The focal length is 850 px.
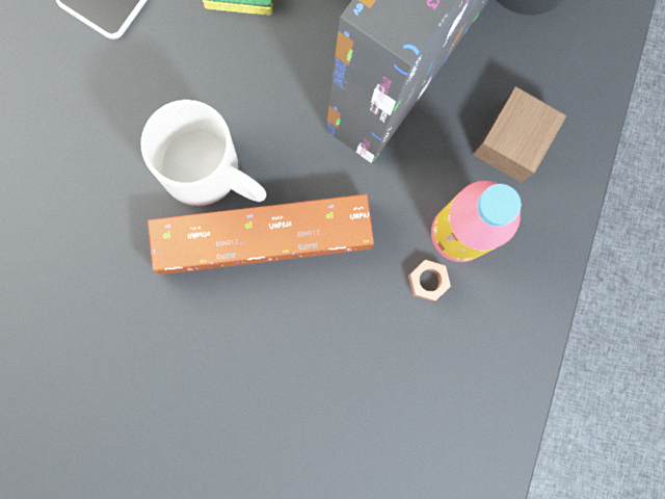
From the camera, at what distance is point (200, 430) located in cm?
74.8

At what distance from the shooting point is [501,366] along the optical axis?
2.509ft

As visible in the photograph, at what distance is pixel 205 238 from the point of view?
2.397 ft

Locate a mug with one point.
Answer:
(194, 155)

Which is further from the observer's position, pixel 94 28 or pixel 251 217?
pixel 94 28

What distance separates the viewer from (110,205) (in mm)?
768

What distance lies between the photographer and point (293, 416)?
2.468 ft

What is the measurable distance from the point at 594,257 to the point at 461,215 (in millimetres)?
839

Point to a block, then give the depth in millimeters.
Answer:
[520,135], 744 millimeters

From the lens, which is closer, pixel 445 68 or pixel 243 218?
pixel 243 218

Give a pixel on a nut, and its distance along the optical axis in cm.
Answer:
(440, 273), 75.6 cm

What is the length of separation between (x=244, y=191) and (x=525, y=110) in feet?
0.846

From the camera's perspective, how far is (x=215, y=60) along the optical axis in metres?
0.787

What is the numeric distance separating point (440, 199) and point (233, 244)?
196 mm

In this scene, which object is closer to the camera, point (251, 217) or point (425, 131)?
point (251, 217)

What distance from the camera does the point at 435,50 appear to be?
610mm

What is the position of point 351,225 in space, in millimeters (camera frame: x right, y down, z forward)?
(17, -21, 737)

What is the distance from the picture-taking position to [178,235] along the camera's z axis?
730mm

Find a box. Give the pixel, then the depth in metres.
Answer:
[260, 234], 0.733 metres

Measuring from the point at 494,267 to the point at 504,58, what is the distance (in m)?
0.199

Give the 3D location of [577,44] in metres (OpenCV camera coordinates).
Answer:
(0.232, -0.195, 0.803)
